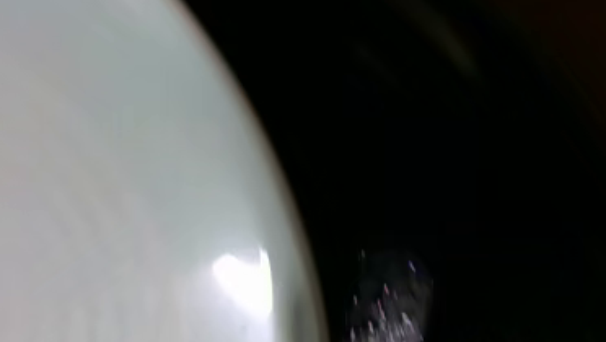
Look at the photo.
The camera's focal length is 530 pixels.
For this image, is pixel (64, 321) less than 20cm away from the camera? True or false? True
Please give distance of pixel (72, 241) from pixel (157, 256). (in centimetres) Approximately 1.9cm
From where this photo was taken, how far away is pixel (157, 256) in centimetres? Approximately 10.4cm
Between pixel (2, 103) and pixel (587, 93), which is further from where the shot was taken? Pixel (2, 103)
